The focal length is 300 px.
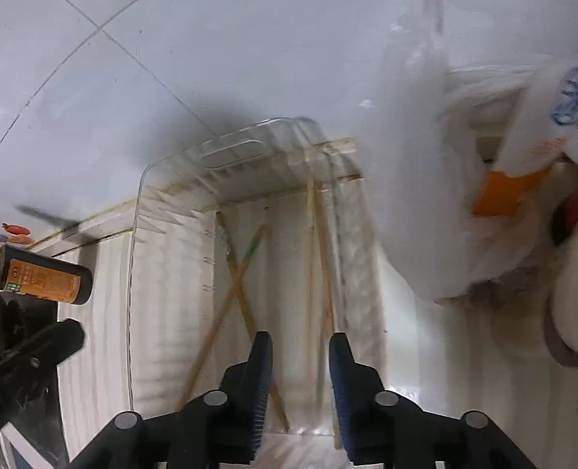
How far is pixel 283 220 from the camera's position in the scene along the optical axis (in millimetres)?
292

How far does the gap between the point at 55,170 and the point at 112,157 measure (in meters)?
0.08

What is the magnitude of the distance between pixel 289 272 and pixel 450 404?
0.19 m

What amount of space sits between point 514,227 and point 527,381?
141 mm

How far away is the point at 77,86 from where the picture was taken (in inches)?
5.81

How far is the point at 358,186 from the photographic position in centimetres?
27.4

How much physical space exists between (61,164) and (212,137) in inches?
6.44

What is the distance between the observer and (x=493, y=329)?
0.20 m

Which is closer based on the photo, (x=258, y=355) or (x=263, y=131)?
(x=258, y=355)

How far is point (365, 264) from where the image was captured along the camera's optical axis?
251 millimetres

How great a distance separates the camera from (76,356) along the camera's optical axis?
0.36 meters

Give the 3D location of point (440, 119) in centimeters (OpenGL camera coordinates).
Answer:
(7.5, 6.1, -13.1)

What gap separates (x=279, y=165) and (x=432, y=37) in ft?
0.56

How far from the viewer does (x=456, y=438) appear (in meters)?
0.06

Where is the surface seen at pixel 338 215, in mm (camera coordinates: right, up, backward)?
(45, 18, -273)

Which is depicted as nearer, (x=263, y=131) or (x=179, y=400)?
(x=263, y=131)

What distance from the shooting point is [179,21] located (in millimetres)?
123

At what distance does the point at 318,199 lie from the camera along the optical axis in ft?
0.93

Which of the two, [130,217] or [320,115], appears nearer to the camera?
[320,115]

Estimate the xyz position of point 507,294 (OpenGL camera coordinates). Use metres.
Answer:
(0.185, -0.046, -0.200)

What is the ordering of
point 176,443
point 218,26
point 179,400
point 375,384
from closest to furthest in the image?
point 176,443, point 375,384, point 218,26, point 179,400

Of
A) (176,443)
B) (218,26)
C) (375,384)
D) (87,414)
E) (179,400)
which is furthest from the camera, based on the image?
(87,414)

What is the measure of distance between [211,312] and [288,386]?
10.9 cm
